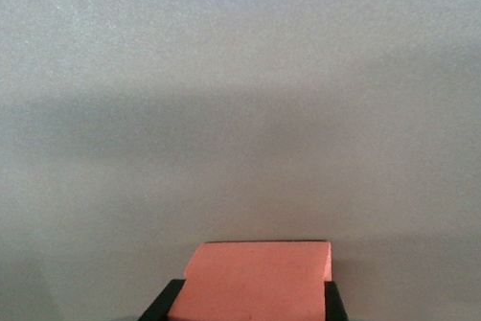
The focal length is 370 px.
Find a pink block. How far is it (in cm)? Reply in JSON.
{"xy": [247, 313], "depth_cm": 12.7}
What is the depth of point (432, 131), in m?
0.148
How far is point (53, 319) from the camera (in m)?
0.213
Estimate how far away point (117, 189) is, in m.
0.177
